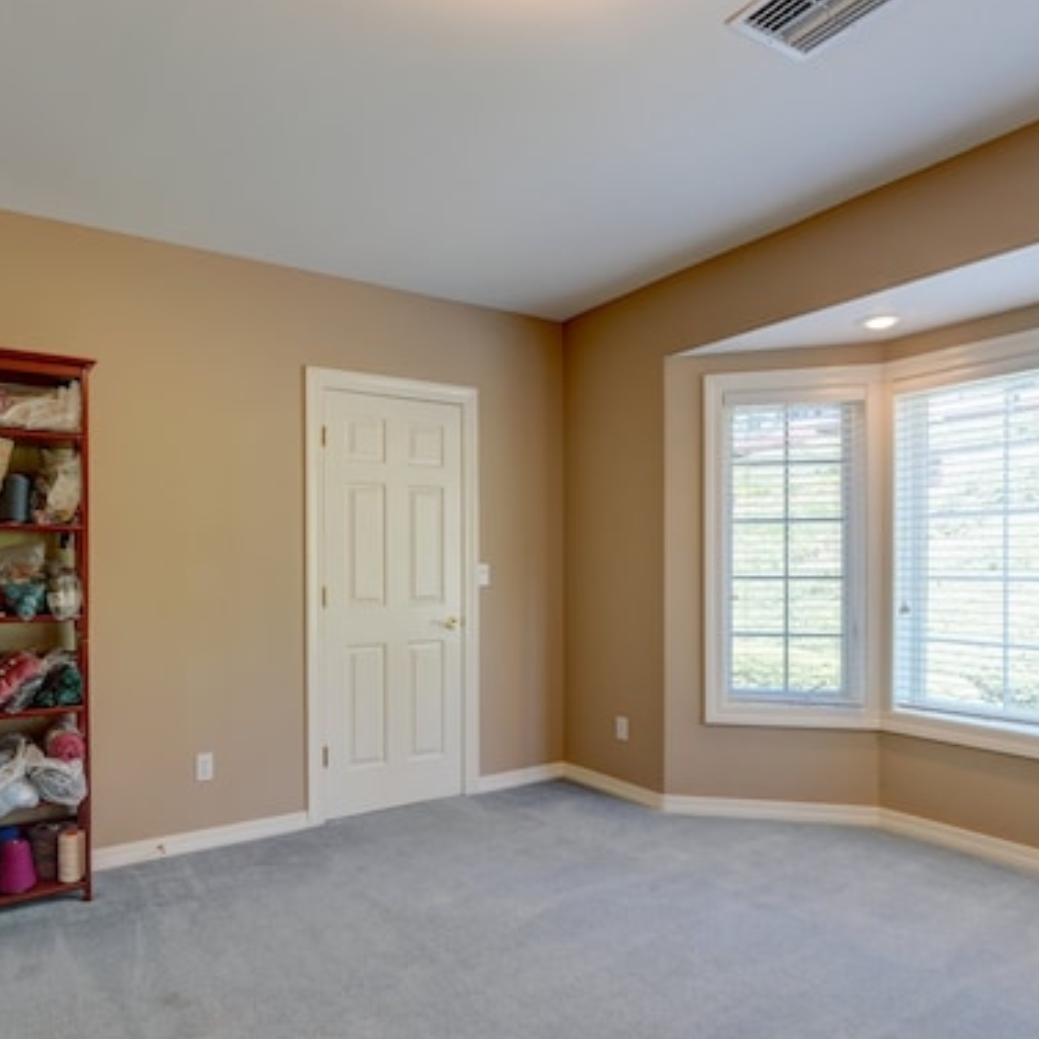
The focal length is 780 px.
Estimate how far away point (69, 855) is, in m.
2.852
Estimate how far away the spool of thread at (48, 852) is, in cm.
285.7
